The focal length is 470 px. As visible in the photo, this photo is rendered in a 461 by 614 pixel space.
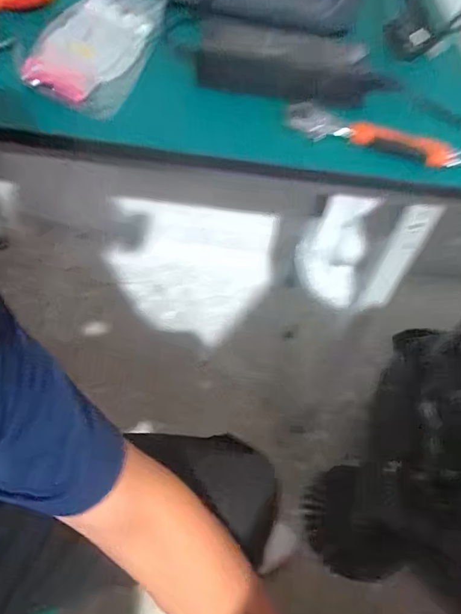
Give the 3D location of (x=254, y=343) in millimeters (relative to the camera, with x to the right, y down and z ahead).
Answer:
(61, 93, 1199)

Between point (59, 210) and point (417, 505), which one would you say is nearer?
point (417, 505)

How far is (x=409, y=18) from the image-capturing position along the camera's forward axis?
0.662m

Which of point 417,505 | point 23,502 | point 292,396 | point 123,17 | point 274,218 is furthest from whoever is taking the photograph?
point 274,218

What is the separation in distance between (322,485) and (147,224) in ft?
2.691

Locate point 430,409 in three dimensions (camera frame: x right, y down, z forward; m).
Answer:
(0.397, 0.203, 0.932)

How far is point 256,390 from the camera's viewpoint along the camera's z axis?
113.7 cm

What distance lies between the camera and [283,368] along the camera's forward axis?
116.2cm

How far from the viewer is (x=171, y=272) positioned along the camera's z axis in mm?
1339

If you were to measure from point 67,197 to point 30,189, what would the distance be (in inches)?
3.69

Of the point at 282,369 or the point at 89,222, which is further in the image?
the point at 89,222

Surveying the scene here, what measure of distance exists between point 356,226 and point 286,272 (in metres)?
0.227

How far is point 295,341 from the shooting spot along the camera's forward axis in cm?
118.9

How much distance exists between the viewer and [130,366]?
45.78 inches

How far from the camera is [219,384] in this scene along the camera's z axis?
3.661 feet

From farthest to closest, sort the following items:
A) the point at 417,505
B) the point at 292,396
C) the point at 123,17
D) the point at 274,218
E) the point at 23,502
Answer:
the point at 274,218, the point at 292,396, the point at 417,505, the point at 123,17, the point at 23,502

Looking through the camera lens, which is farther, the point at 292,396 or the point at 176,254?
the point at 176,254

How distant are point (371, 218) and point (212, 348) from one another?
0.536m

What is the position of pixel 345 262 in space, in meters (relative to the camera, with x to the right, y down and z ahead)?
(0.337, -0.129, 1.374)

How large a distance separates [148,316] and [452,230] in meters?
0.848

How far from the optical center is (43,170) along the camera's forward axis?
3.913 feet

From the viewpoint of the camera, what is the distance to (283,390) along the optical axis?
1.134 m

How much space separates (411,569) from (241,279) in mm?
790
